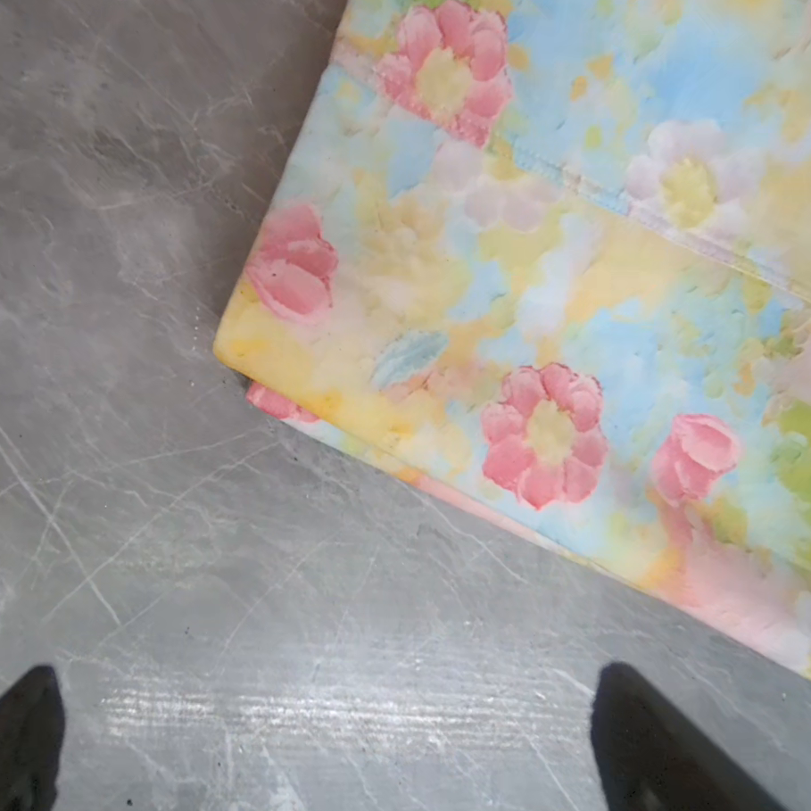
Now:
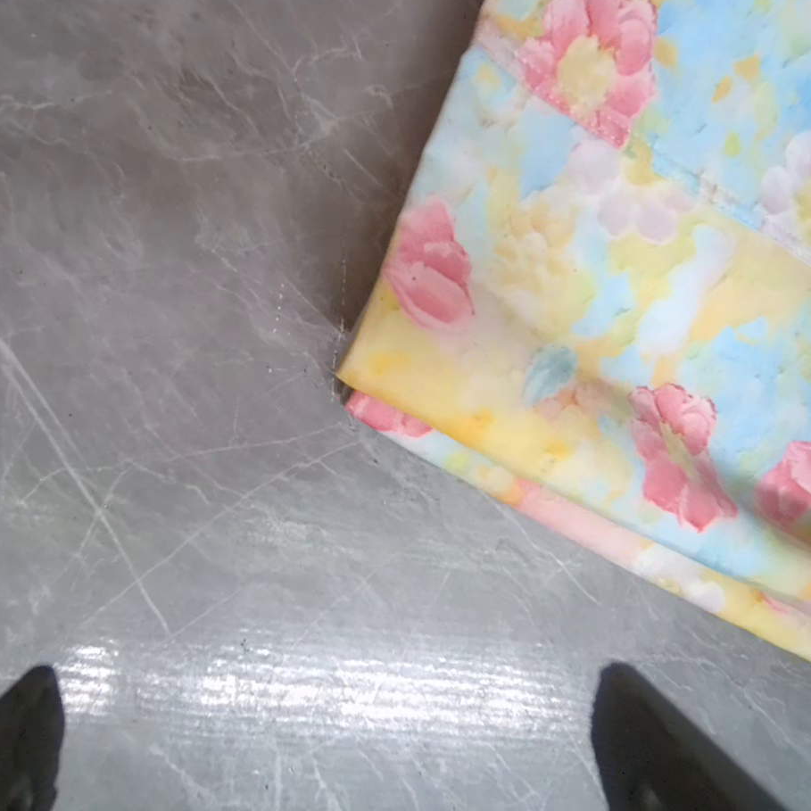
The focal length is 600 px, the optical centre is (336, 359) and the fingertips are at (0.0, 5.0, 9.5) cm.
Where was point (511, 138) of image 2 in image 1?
[376, 144]
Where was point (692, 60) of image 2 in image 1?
[545, 63]
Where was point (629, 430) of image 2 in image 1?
[481, 413]
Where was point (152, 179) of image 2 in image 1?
[76, 227]
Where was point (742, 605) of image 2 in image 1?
[655, 577]
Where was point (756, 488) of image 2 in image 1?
[653, 463]
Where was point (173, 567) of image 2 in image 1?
[119, 565]
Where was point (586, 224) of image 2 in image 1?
[454, 218]
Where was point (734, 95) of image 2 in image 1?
[591, 92]
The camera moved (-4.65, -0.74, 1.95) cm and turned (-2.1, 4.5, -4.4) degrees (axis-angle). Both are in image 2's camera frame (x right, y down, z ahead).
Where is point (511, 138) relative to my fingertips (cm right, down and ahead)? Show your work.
Match in image 1: (376, 144)
Lens distortion: small
With the camera's turn undone = (376, 144) rotated by (2.1, -4.5, 4.4) degrees = (346, 122)
Parallax in x = 346 − 511 = -165 px
Pixels from centre = 346 − 336 = 10 px
Depth = (focal length × move right − pixels from centre × move ahead) ÷ parallax = (600 × (-4.65) − 10 × 1.95) ÷ (-165) = (-2790 − 19.5) ÷ (-165) = -2809.5 ÷ (-165) = 17.0 cm
Right of the camera ≈ 5.0 cm
Down from the camera ≈ -5.9 cm
From the fingertips = (right, down, depth) − fingertips = (5.0, -5.9, 17.0) − (0.0, 5.0, 9.5) = (5.0, -10.9, 7.5) cm
Would the fingertips close on that exact spot? no
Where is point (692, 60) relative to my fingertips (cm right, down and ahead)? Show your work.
Match in image 1: (545, 63)
Lens distortion: small
With the camera's turn undone = (545, 63) rotated by (2.1, -4.5, 4.4) degrees = (519, 58)
Parallax in x = 519 − 692 = -173 px
Pixels from centre = 519 − 336 = 183 px
Depth = (focal length × move right − pixels from centre × move ahead) ÷ parallax = (600 × (-4.65) − 183 × 1.95) ÷ (-173) = (-2790 − 356.85) ÷ (-173) = -3146.85 ÷ (-173) = 18.2 cm
Right of the camera ≈ 10.8 cm
Down from the camera ≈ -8.5 cm
From the fingertips = (right, down, depth) − fingertips = (10.8, -8.5, 18.2) − (0.0, 5.0, 9.5) = (10.8, -13.5, 8.7) cm
Would the fingertips close on that exact spot? no
